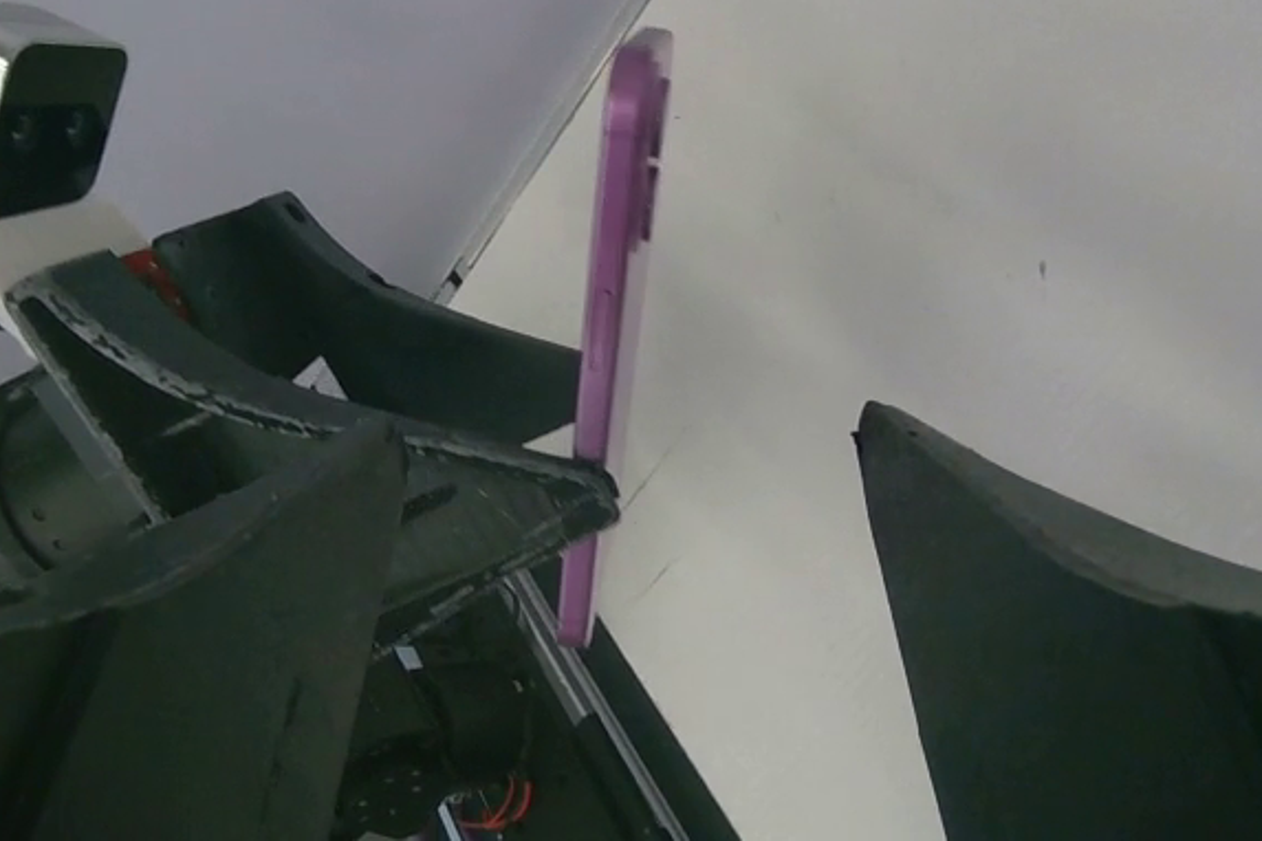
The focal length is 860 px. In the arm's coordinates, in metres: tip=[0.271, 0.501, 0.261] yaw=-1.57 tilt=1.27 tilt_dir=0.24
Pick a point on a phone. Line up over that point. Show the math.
Phone: at (604, 395)
Spot straight below the gripper: (1026, 515)
Gap right in the picture ~ -0.018 m
Gap up in the picture ~ 0.011 m
Picture right, in the arm's axes = (cos(yaw), sin(yaw)) = (cos(-1.57), sin(-1.57)) = (0.001, -1.000)
Picture up, in the arm's axes = (-sin(yaw), cos(yaw)) = (1.000, 0.001)
Move = gap right * picture right + gap up * picture up = -0.018 * (0.001, -1.000) + 0.011 * (1.000, 0.001) = (0.011, 0.018) m
Target = tip + move = (0.271, 0.501) + (0.011, 0.018) = (0.282, 0.519) m
Length of the move = sqrt(0.011**2 + 0.018**2) = 0.021 m
Already lined up (within 0.02 m)? 0.021 >= 0.02, so no
